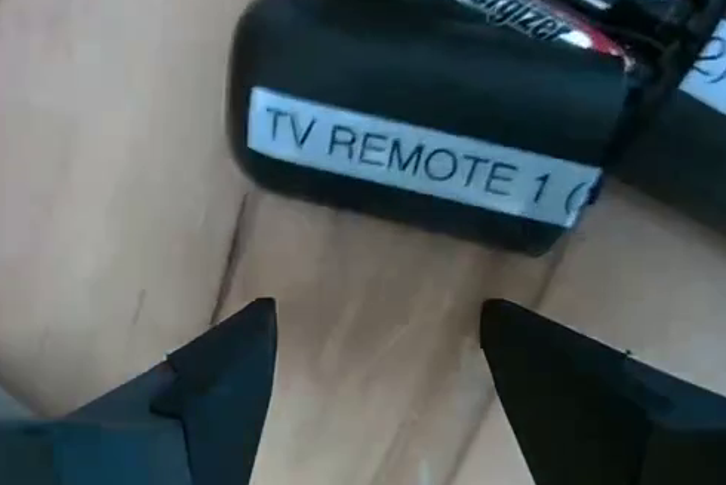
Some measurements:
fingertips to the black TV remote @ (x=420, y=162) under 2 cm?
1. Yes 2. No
2
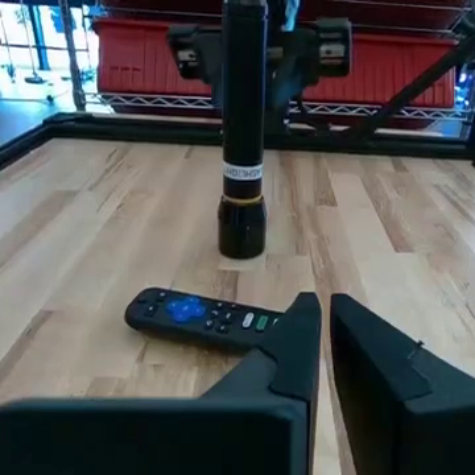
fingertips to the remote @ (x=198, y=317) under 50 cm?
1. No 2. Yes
2
